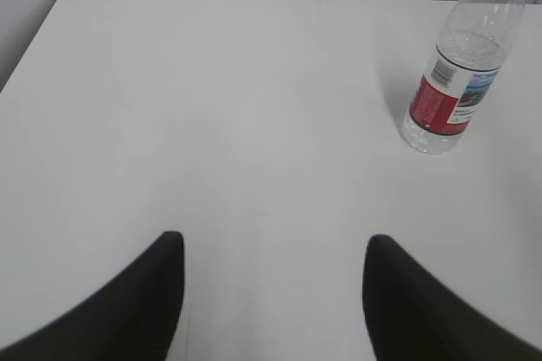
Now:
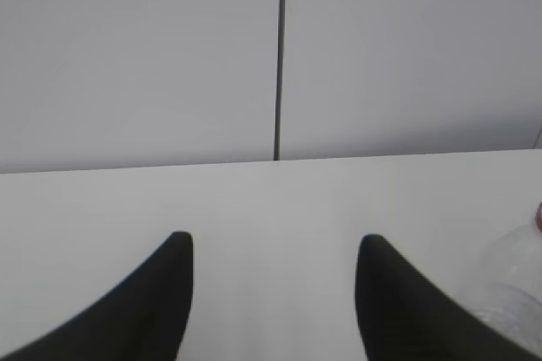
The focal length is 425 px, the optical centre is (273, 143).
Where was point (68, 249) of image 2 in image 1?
[280, 27]
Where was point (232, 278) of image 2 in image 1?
[392, 64]
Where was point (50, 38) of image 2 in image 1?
out of view
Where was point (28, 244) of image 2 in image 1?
[254, 20]
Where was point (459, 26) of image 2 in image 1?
out of view
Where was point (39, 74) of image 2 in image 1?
out of view
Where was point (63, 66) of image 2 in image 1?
out of view
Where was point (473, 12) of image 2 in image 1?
out of view
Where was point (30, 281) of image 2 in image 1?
[260, 39]
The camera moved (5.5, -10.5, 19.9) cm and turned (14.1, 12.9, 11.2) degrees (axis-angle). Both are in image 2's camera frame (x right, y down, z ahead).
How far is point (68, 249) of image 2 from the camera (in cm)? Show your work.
In image 1: (280, 27)
Lens distortion: small
With the camera's turn undone = (280, 27) rotated by (-14.1, -12.9, -11.2) degrees = (172, 143)
Parallax in y = 143 - 249 = -106 px
Pixels from centre = 143 - 143 = 0 px
Depth = (focal length * move down - pixels from centre * move ahead) / parallax = (425 * (-10.5) - 0 * 19.9) / (-106) = (-4462.5 - 0) / (-106) = -4462.5 / (-106) = 42.1 cm
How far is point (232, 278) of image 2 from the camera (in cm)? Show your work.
In image 1: (392, 64)
Lens distortion: small
With the camera's turn undone = (392, 64) rotated by (-14.1, -12.9, -11.2) degrees = (286, 159)
Parallax in y = 159 - 278 = -119 px
Pixels from centre = 159 - 143 = 16 px
Depth = (focal length * move down - pixels from centre * move ahead) / parallax = (425 * (-10.5) - 16 * 19.9) / (-119) = (-4462.5 - 318.4) / (-119) = -4780.9 / (-119) = 40.2 cm
